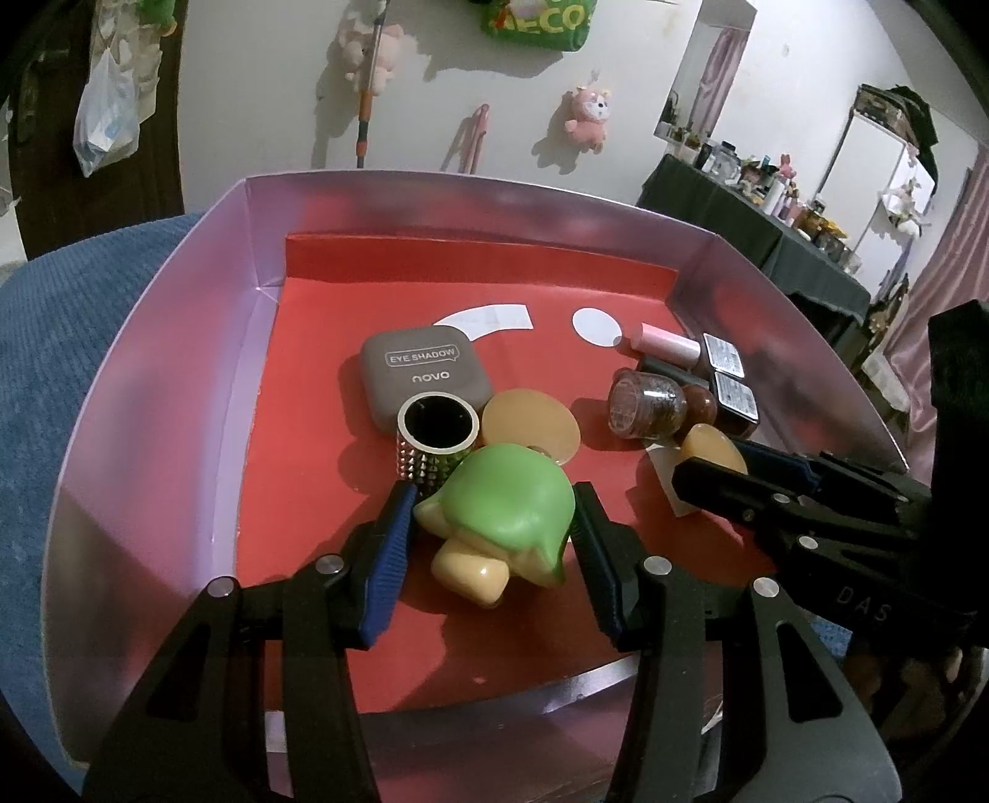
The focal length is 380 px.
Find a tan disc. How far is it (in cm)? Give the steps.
Location: (523, 416)
Edge pixels: (484, 409), (580, 436)
Span in pixels = √((580 − 484)² + (436 − 409)²) = 100 px
Physical span ≈ 3.8 cm
Distance = focal length × physical span ÷ span in pixels = 380 × 3.8 ÷ 100 = 14.4 cm
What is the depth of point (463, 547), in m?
0.092
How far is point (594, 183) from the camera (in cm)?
130.5
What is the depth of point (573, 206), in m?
0.200
